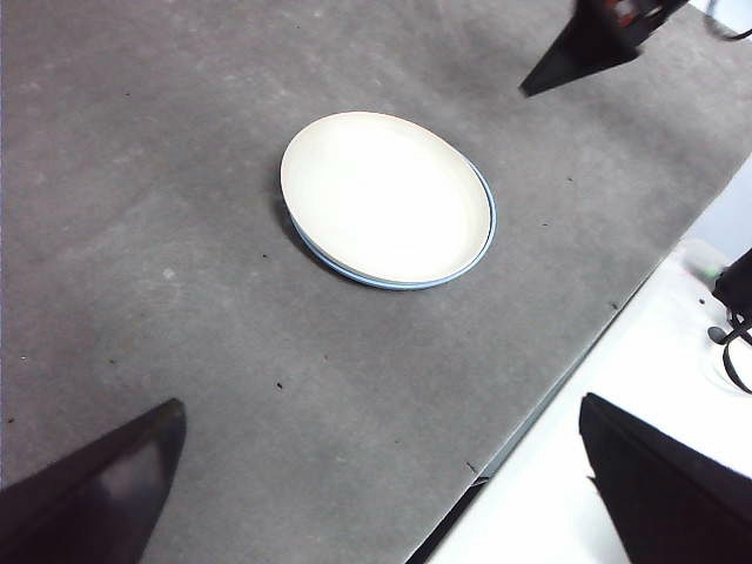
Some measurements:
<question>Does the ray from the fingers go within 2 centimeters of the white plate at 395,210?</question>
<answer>No.</answer>
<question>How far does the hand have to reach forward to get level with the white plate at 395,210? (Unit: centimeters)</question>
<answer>Approximately 40.1 centimeters.</answer>
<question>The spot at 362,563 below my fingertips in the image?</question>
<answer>Yes.</answer>
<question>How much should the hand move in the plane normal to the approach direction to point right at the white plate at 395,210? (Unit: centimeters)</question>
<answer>Right: 0.9 centimeters, down: 4.4 centimeters.</answer>
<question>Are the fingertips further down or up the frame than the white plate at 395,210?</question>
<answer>Down.</answer>
